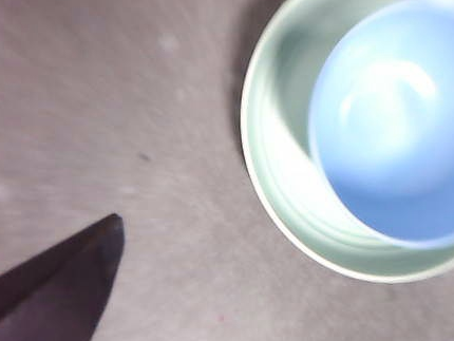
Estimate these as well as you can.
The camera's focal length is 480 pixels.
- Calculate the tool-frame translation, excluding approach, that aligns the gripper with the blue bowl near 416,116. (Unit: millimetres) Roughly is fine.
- 76 millimeters to the right, then 44 millimeters down
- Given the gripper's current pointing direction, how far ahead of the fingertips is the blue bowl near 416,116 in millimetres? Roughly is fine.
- 188 millimeters
